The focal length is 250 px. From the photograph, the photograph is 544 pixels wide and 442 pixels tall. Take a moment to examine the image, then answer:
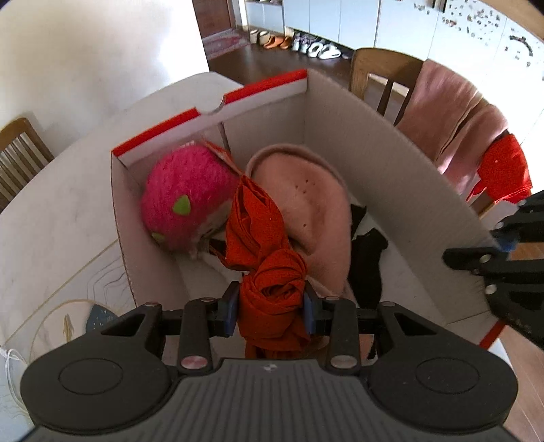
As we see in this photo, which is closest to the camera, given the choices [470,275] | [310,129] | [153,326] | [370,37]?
[153,326]

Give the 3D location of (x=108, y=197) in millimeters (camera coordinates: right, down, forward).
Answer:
(-227, -41, 304)

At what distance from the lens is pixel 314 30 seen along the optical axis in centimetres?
173.2

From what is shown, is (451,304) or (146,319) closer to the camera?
(146,319)

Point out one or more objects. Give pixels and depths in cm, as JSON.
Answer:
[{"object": "folded pale pink garment", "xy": [313, 207], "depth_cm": 21.2}, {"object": "open white cardboard box", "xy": [374, 163], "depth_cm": 21.2}, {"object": "black cloth", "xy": [367, 258], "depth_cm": 21.7}, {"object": "white table", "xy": [61, 203], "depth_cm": 31.0}, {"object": "pink fuzzy plush", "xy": [185, 197], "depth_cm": 18.1}, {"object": "orange-red cloth", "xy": [261, 238], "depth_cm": 14.3}]

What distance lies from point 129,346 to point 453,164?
0.574 m

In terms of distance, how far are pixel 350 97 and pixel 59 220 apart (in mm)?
422

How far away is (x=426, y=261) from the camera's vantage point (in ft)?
0.649

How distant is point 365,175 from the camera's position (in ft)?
0.763

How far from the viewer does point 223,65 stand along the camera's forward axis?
191.8 centimetres

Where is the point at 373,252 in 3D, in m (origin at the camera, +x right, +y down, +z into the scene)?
(0.097, 0.025, 0.224)

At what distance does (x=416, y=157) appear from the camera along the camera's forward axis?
0.163 metres

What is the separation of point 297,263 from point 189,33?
1246mm

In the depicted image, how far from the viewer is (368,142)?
206mm

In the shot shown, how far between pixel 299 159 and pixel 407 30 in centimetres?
170.6

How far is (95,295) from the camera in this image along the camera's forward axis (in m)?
0.239

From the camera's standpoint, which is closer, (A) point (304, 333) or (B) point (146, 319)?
(B) point (146, 319)

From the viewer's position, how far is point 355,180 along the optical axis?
0.254 metres
